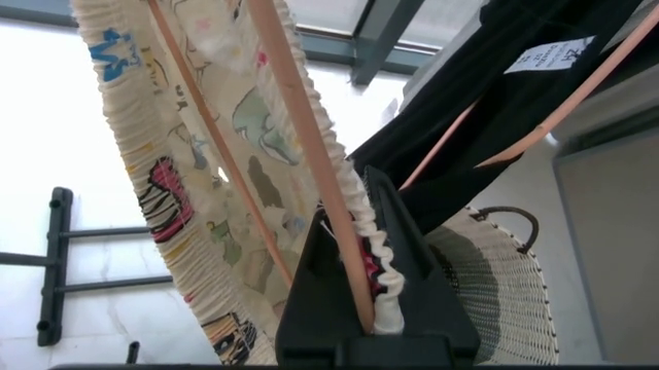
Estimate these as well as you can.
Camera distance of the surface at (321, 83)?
1.258 meters.
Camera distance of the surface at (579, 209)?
1.380 meters.
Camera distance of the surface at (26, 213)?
0.932 meters.
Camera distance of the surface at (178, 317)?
0.976 meters.
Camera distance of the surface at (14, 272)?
0.898 meters.
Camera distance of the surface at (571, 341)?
1.254 meters.
